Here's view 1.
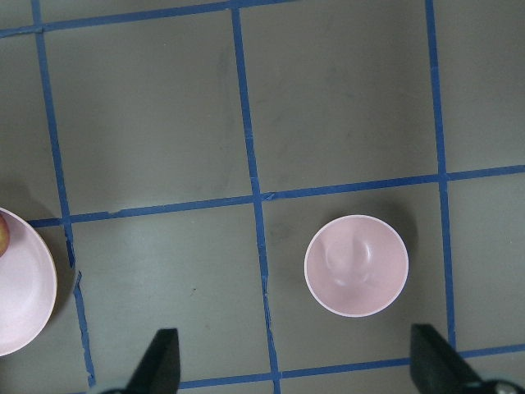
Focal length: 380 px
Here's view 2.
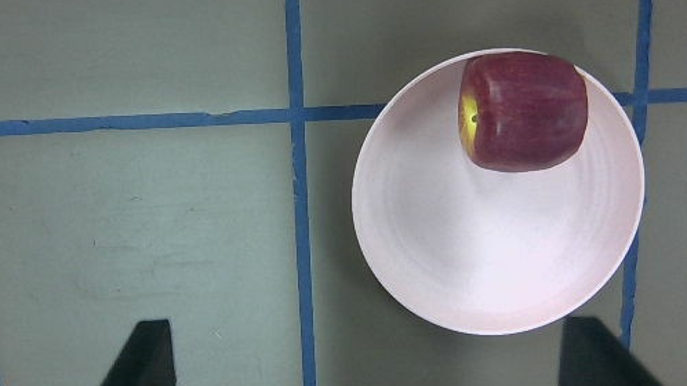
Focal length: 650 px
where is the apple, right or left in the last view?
Right

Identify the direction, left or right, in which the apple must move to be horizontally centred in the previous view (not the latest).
Right

